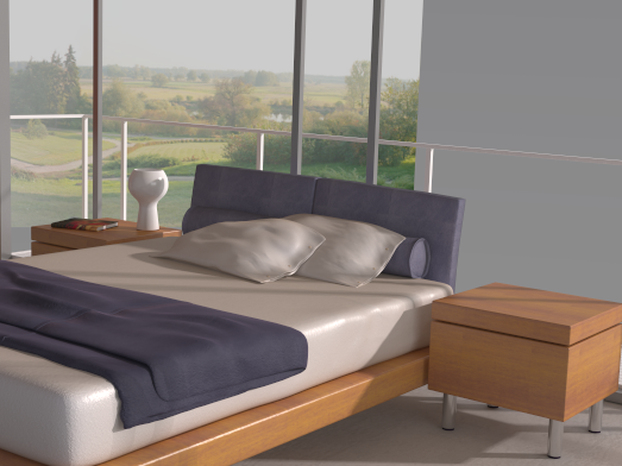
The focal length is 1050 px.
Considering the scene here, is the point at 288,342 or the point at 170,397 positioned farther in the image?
the point at 288,342

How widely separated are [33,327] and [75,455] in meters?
0.68

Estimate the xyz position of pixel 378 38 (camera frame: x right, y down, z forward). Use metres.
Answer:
(0.36, -1.03, 5.57)

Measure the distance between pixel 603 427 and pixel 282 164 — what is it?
21.0m

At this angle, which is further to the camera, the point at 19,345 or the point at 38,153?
the point at 38,153

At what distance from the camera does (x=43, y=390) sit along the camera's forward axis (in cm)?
313

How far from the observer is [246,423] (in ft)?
11.8

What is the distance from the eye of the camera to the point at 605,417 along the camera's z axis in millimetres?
4714

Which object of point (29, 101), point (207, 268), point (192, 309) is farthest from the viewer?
point (29, 101)

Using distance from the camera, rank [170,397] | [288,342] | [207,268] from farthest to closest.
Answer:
[207,268], [288,342], [170,397]

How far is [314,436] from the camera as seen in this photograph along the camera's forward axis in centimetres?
437

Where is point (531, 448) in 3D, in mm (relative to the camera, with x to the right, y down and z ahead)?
(904, 886, 4297)

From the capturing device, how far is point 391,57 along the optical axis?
25.4 metres

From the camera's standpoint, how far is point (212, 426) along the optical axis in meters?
3.56

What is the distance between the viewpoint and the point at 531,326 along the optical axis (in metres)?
4.13

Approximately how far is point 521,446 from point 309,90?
2128 centimetres

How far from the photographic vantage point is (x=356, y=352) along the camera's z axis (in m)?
4.16

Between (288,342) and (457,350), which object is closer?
(288,342)

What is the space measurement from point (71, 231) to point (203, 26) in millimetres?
19139

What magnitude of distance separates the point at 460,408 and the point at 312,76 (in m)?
20.8

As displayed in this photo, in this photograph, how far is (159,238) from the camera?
225 inches

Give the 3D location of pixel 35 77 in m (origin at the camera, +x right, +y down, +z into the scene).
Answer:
(-6.14, -3.46, 23.78)

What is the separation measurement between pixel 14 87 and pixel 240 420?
21.4 meters
